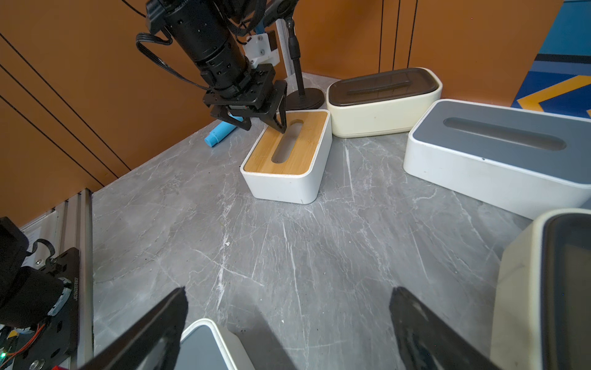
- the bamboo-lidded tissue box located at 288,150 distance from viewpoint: 0.373 meters.
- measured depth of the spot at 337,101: 0.407 meters.
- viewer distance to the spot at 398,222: 0.287 meters.
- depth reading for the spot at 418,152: 0.307 meters.
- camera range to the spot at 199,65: 0.248 meters.
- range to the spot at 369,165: 0.374 meters.
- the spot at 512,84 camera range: 0.385 meters.
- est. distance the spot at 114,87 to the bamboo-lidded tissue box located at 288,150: 0.462 meters.
